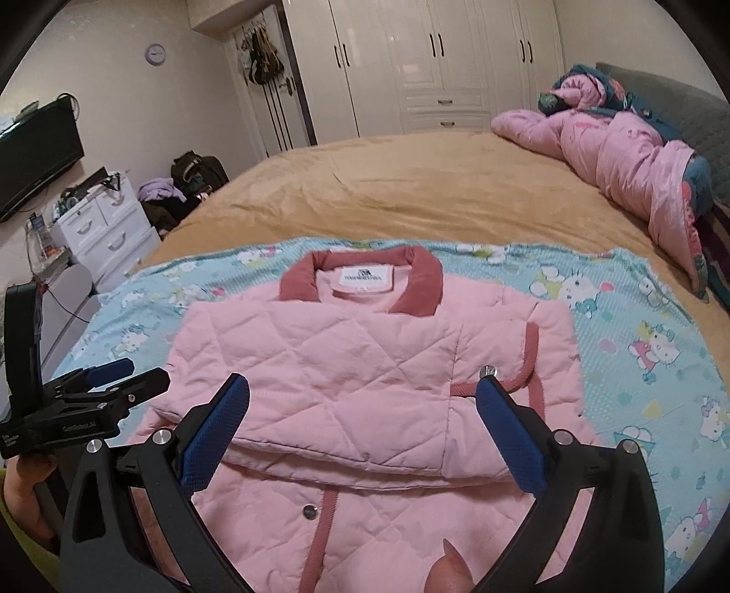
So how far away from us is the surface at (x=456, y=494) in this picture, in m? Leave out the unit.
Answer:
0.179
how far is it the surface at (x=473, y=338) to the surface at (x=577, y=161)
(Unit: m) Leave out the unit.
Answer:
0.937
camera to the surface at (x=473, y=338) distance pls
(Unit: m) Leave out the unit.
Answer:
0.241
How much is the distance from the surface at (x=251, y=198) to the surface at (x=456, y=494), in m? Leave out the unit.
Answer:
1.009
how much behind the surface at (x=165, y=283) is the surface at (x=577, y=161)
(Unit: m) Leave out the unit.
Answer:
0.107
